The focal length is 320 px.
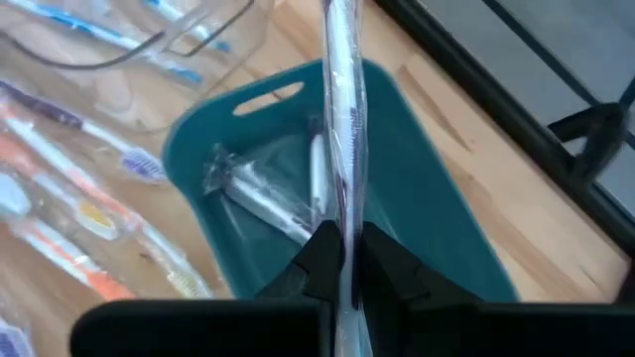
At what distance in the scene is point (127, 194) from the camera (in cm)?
22.0

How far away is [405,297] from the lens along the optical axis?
0.060 m

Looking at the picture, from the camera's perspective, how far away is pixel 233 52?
0.264 meters

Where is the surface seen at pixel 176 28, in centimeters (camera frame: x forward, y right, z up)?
(25.3, -11.1, 12.0)

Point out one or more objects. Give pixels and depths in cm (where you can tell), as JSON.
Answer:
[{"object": "teal tray", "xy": [437, 228], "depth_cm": 22.6}, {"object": "wrapped toothbrush", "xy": [342, 119]}]

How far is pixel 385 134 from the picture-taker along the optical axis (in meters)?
0.225

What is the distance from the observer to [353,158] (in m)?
0.101

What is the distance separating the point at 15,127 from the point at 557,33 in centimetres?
207.4

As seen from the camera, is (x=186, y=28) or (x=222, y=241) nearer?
(x=222, y=241)

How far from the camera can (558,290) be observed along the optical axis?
288mm

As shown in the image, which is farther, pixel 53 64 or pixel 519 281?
pixel 519 281

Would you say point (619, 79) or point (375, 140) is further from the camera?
point (619, 79)

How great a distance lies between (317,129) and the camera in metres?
0.249

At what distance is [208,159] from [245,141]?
0.030 meters

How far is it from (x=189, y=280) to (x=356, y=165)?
16.7cm

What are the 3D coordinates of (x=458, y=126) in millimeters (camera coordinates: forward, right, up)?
(303, 134, 50)

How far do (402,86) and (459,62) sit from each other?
61mm

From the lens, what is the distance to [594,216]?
312 millimetres
